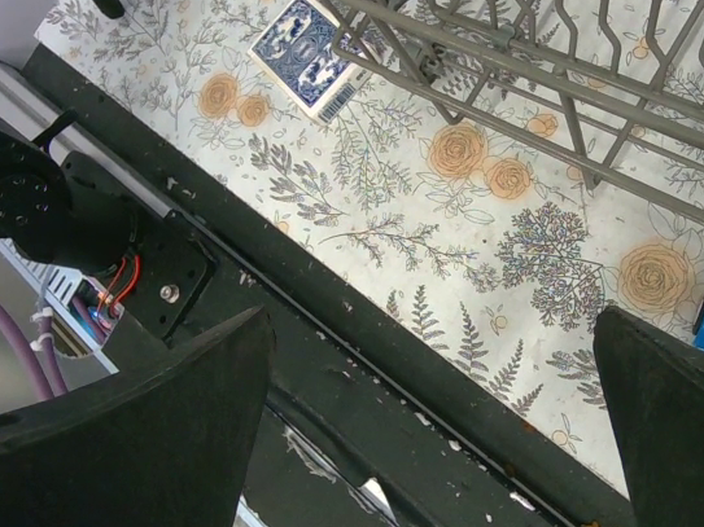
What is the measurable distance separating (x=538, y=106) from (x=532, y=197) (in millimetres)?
60

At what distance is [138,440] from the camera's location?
3.52 inches

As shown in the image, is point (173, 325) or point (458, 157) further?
point (173, 325)

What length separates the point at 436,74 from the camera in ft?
1.23

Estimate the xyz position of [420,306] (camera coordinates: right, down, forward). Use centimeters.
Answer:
(4.4, 2.7, 35.5)

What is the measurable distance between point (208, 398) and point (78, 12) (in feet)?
1.93

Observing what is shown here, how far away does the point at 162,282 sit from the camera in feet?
1.47

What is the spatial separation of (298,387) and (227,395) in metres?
0.27

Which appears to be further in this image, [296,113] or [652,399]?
[296,113]

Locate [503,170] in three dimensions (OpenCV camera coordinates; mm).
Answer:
(96, -59, 345)

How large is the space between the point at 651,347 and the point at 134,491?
93 millimetres

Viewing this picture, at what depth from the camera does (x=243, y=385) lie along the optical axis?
0.435ft

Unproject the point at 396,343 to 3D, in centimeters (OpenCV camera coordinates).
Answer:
(3.0, 5.2, 36.6)

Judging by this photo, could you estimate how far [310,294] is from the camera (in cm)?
40.5

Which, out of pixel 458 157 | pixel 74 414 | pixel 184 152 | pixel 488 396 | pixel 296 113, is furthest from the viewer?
pixel 184 152

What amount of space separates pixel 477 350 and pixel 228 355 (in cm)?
23.3

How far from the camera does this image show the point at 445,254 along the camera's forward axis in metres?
0.35

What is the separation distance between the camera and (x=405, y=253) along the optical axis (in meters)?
0.37

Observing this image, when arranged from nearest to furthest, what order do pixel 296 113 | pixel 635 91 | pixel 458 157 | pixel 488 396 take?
pixel 635 91 → pixel 488 396 → pixel 458 157 → pixel 296 113

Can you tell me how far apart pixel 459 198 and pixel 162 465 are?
287 millimetres

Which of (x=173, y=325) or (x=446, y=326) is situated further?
(x=173, y=325)

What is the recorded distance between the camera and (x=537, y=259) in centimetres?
32.4

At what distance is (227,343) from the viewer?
0.407 ft
